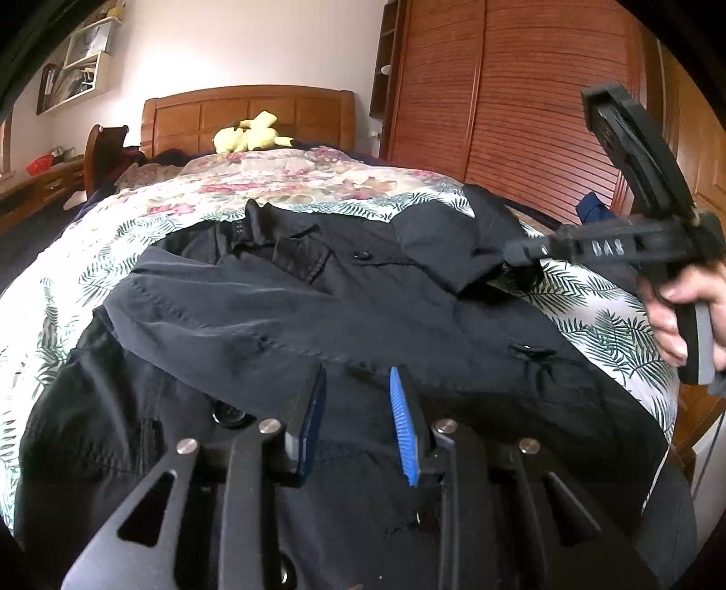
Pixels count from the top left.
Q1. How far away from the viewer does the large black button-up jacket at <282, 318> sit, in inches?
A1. 9.3in

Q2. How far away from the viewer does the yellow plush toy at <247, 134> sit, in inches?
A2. 51.4in

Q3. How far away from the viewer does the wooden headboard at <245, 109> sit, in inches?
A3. 52.7in

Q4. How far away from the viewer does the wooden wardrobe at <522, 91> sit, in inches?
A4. 25.9in

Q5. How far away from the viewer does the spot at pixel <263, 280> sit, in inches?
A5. 12.0in

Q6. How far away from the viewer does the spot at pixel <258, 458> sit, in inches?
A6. 2.4in

